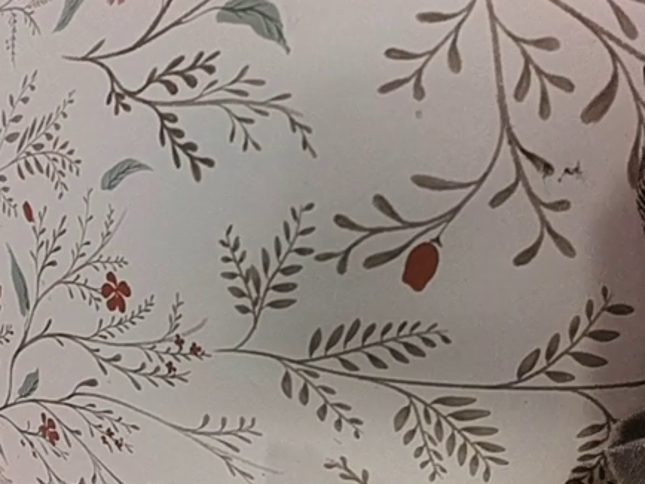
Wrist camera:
[request] Can you estimate how far the spot at column 153, row 54 is from the spot at column 228, row 322 (mm)? Format: JSON
[reply] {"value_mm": 84}
[request] How far back from the lens is the spot at column 228, row 322 (mm)? Format: JSON
[reply] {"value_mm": 136}
[request] The spot at column 130, row 43 or the spot at column 306, row 138: which one is nearer the camera? Format: JSON
[reply] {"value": "spot at column 306, row 138"}
